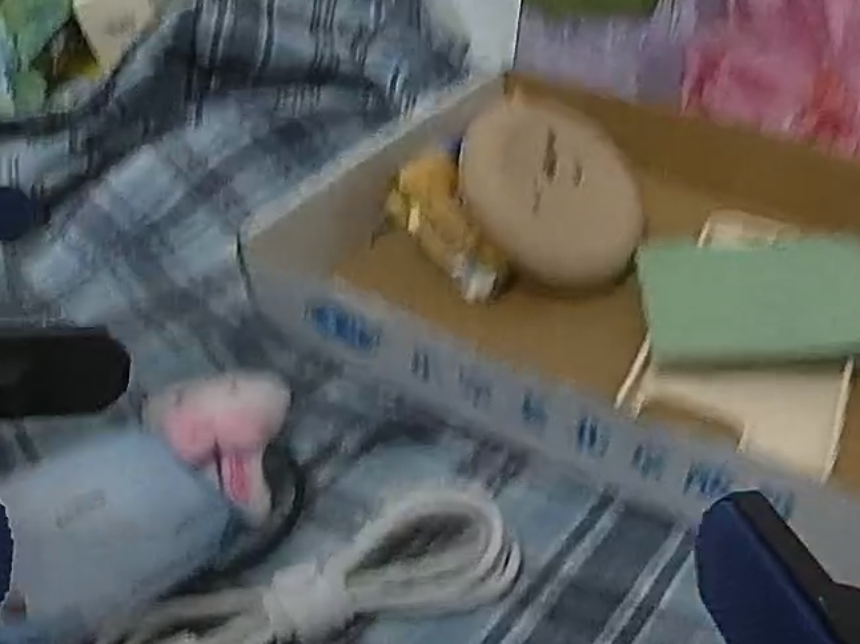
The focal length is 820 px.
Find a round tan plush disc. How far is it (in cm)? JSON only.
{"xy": [546, 182], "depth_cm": 31.0}
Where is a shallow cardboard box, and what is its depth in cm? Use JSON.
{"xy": [561, 405], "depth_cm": 21.7}
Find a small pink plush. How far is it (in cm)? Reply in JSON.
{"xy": [220, 423], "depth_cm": 23.5}
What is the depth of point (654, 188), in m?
0.354
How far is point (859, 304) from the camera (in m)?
0.246
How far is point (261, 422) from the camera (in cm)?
23.9
